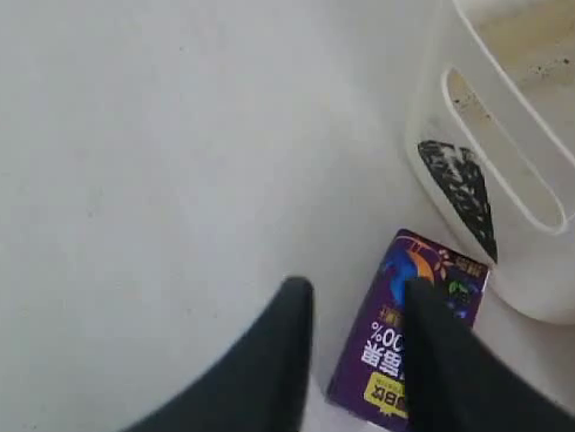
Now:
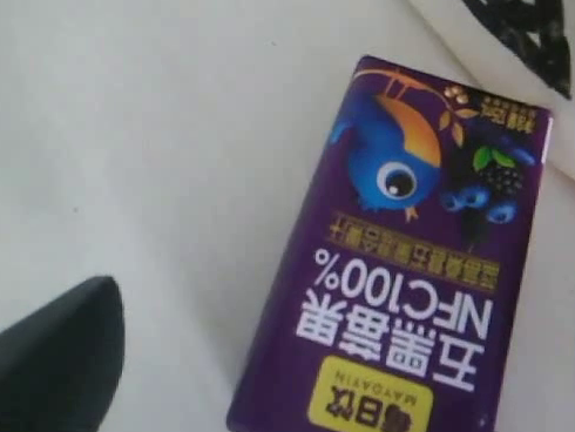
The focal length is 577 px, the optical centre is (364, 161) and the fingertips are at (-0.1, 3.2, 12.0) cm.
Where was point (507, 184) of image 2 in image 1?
[463, 301]
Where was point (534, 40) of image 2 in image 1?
[482, 235]
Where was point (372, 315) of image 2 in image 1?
[395, 356]
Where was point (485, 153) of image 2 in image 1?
[455, 284]
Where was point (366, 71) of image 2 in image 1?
[402, 236]
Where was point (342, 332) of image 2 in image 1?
[381, 362]
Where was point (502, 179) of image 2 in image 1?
[461, 298]
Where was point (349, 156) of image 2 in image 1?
[390, 278]
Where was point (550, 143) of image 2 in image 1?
[488, 283]
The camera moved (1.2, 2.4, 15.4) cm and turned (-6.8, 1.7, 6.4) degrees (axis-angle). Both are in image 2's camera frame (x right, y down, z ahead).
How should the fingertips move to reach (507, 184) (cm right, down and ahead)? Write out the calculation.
In image 1: (463, 301)
Lens distortion: small
With the camera's turn undone = (463, 301) rotated by (6.8, -1.7, -6.4) degrees = (454, 219)
Shift in x = 454 − 507 = -53 px
Pixels from centre = 454 − 364 = 90 px
Depth = (focal length × move right − pixels from centre × move ahead) / shift = (577 × 1.2 − 90 × 15.4) / (-53) = (692.4 − 1386) / (-53) = -693.6 / (-53) = 13.1 cm
Right of the camera = (x − centre x) × depth / focal length = (507 − 364) × 13.1 / 577 = 3.2 cm
Down from the camera = (y − centre y) × depth / focal length = (184 − 161) × 13.1 / 577 = 0.5 cm
Offset = (right, down, depth) − fingertips = (3.2, 0.5, 13.1) − (-0.1, 3.2, 12.0) = (3.3, -2.7, 1.1) cm
If I closed now, would that point be between the fingertips? no
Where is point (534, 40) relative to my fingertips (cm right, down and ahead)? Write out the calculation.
In image 1: (482, 235)
Lens distortion: small
With the camera's turn undone = (482, 235) rotated by (6.8, -1.7, -6.4) degrees = (467, 154)
Shift in y = 154 − 40 = 114 px
Pixels from centre = 154 − 161 = -7 px
Depth = (focal length × move down − pixels from centre × move ahead) / shift = (577 × 2.4 − (-7) × 15.4) / 114 = (1384.8 − (-107.8)) / 114 = 1492.6 / 114 = 13.1 cm
Right of the camera = (x − centre x) × depth / focal length = (534 − 364) × 13.1 / 577 = 3.9 cm
Down from the camera = (y − centre y) × depth / focal length = (40 − 161) × 13.1 / 577 = -2.7 cm
Offset = (right, down, depth) − fingertips = (3.9, -2.7, 13.1) − (-0.1, 3.2, 12.0) = (4.0, -5.9, 1.1) cm
If I closed now, would that point be between the fingertips? no
